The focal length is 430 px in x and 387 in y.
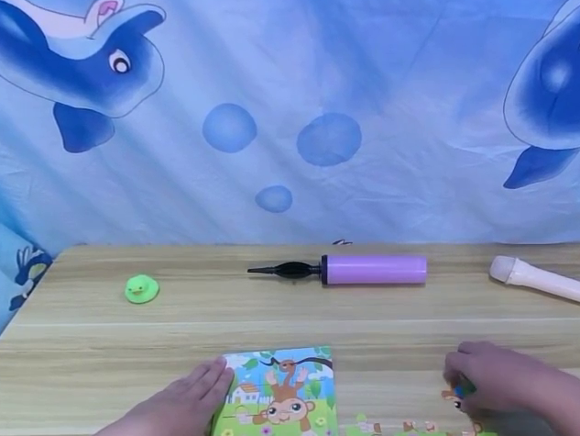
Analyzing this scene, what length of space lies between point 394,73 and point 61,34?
0.361 meters

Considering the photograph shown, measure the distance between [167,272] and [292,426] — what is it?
360 mm

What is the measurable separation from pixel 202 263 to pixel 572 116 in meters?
0.596

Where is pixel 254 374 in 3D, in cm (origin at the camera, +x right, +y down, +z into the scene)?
(-4.6, 22.7, 54.7)

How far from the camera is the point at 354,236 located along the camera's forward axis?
2.439ft

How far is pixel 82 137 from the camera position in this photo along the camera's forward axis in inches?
24.81

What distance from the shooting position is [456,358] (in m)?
0.471

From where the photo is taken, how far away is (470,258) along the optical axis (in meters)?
0.696

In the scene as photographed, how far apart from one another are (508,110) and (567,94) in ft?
0.231

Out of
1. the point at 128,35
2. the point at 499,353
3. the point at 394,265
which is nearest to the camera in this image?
the point at 499,353

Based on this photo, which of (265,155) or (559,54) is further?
(265,155)

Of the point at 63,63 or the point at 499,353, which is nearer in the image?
the point at 499,353

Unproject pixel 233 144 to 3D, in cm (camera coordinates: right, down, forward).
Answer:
(-7.4, -11.0, 60.9)

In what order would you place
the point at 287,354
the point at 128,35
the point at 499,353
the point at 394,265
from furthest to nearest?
the point at 394,265, the point at 287,354, the point at 128,35, the point at 499,353

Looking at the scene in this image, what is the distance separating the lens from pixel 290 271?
0.674 m

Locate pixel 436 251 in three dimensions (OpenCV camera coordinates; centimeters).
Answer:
(26.1, 6.6, 73.3)

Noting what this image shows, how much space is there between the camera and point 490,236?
70.4 centimetres

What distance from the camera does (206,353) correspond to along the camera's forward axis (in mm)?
586

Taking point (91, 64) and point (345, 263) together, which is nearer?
point (91, 64)

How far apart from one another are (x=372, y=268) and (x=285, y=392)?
9.43 inches

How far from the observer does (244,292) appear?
0.674 meters

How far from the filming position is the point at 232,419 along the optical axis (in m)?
0.501

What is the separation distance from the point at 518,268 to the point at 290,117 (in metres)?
0.425
